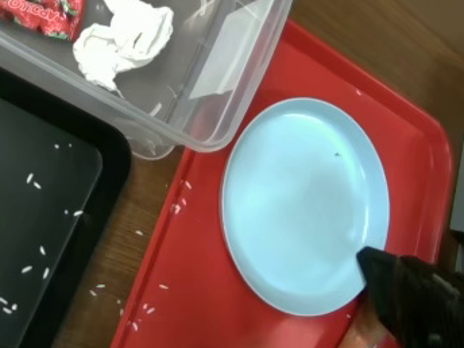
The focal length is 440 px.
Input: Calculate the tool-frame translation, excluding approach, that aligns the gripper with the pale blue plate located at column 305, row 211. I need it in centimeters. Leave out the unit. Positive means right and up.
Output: +11.3, -17.2
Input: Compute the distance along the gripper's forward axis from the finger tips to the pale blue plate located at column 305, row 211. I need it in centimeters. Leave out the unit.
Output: 25.1
